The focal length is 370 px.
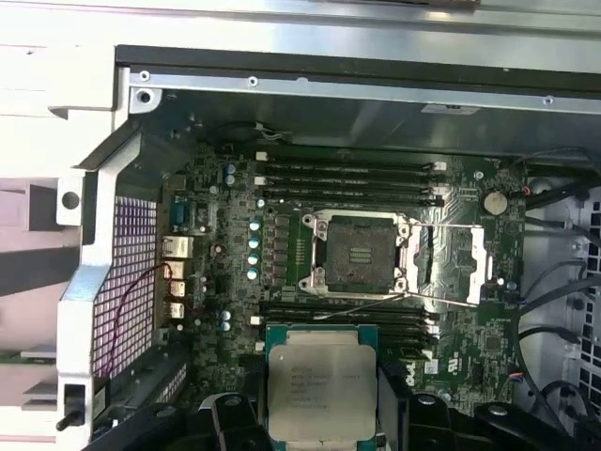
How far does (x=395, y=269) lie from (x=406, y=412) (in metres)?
0.220

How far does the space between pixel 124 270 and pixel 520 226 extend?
321mm

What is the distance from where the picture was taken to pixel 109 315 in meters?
0.207

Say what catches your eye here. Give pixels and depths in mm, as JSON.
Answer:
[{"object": "green board", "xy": [216, 283], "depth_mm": 324}]

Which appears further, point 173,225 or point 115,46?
point 173,225

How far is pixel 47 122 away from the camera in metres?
0.335

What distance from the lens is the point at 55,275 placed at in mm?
303

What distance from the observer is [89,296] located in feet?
0.568

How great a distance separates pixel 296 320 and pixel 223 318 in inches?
2.43

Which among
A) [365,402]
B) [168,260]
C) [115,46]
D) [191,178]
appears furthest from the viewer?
[191,178]

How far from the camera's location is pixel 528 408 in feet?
1.115

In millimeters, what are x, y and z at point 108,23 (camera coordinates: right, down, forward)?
(-173, -189, 334)

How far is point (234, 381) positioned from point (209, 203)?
15.8 centimetres

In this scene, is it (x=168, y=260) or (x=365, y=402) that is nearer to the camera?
(x=365, y=402)

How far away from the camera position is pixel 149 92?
0.173 meters

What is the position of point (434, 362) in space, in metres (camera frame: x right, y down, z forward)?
(0.120, 0.116, 0.327)

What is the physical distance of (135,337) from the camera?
0.258m

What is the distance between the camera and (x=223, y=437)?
0.093 metres
